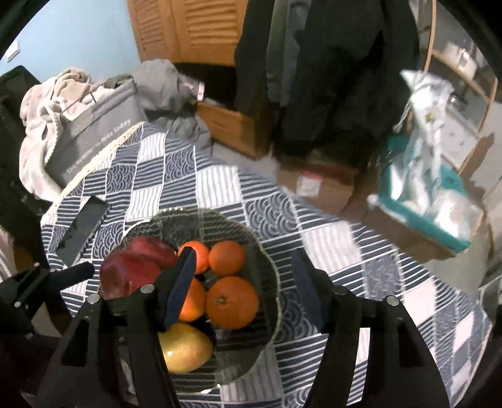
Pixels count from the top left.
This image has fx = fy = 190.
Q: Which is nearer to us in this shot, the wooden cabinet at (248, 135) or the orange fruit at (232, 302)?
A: the orange fruit
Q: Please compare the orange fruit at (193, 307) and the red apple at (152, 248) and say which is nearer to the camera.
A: the orange fruit
